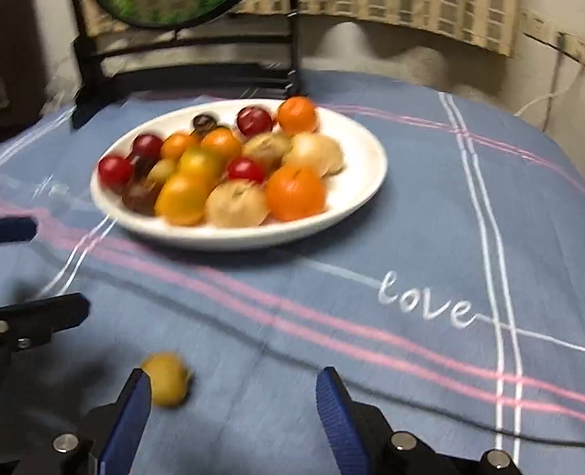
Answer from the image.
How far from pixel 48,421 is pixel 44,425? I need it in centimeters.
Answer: About 0.3 centimeters, straight-line.
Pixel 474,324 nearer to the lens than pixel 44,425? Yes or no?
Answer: no
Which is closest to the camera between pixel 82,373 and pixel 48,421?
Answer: pixel 48,421
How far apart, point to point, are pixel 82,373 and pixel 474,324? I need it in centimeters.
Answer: roughly 23.8 centimeters
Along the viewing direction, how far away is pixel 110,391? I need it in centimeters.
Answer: Roughly 15.0 centimeters from the viewpoint.
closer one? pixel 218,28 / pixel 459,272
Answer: Closer: pixel 459,272
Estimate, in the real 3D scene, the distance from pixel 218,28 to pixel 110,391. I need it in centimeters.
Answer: About 111.4 centimeters.
